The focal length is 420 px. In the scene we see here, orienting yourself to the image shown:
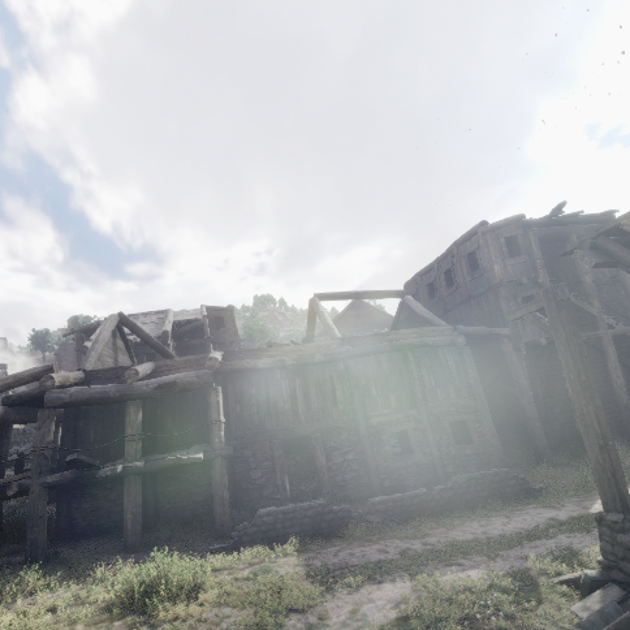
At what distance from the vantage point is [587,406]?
6.18 m

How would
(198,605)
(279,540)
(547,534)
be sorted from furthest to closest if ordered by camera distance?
1. (279,540)
2. (547,534)
3. (198,605)

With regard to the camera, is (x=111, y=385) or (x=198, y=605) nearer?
(x=198, y=605)

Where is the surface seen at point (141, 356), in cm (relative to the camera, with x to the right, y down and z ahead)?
(-1124, 277, 2749)

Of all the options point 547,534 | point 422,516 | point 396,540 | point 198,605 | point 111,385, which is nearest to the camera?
point 198,605

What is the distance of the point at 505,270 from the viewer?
59.8 ft

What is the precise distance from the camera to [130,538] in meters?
11.0

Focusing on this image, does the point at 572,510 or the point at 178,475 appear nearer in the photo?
the point at 572,510

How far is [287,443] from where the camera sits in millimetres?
23354

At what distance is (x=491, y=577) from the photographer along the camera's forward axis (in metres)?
6.58

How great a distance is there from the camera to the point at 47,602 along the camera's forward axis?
7.42 metres

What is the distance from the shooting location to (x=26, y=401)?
1405 cm

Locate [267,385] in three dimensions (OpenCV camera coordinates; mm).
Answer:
(-1672, 2591, 14890)

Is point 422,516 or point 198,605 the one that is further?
point 422,516

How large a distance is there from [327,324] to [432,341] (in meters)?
4.39

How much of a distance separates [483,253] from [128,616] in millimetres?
17788

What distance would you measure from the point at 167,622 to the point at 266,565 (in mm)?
2426

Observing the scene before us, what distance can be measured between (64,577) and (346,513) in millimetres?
6606

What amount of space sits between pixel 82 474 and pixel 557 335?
11.9 metres

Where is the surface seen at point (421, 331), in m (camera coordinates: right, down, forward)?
(4.23, 0.69, 16.31)

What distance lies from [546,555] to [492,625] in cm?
249

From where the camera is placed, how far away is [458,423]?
17.1m

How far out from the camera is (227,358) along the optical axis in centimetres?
1488
